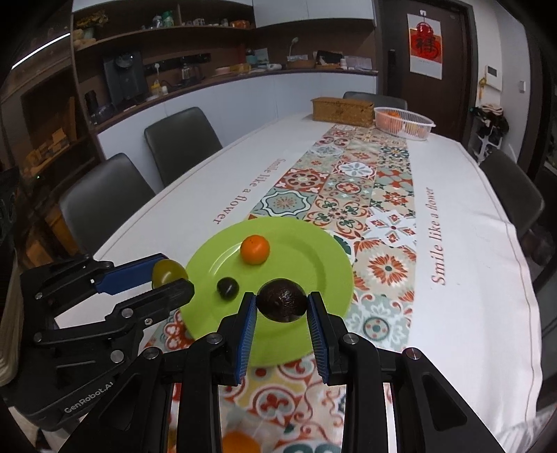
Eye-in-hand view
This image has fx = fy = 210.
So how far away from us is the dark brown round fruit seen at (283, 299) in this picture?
4.4 inches
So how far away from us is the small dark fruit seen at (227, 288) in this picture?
9.5 inches
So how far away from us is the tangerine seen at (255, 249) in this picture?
10.6 inches
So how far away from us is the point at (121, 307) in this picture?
3.4 inches
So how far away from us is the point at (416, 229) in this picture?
12.2 inches
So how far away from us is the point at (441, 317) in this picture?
7.9 inches
